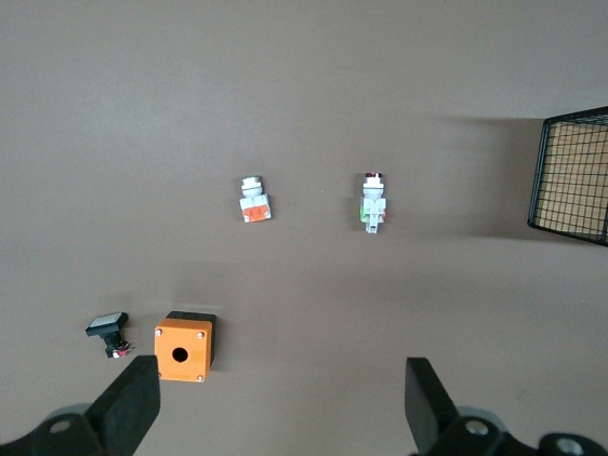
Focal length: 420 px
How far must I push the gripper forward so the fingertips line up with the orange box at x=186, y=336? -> 399 mm more.
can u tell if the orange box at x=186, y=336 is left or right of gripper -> Confirmed: left.
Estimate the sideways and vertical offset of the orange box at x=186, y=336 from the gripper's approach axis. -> You'd move 157 mm left and 129 mm down.
